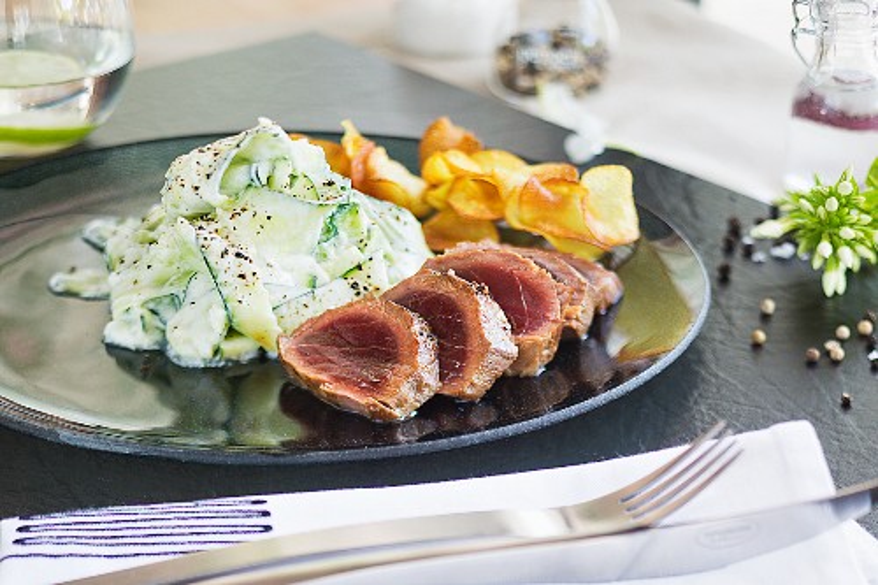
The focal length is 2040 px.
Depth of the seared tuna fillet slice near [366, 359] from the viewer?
64.6cm.
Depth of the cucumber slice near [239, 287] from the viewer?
66.7cm.
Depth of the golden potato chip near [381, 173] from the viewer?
76.9cm.
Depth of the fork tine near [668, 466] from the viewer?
58.2cm.
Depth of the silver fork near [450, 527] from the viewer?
56.0cm.
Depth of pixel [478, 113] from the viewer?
94.7cm.
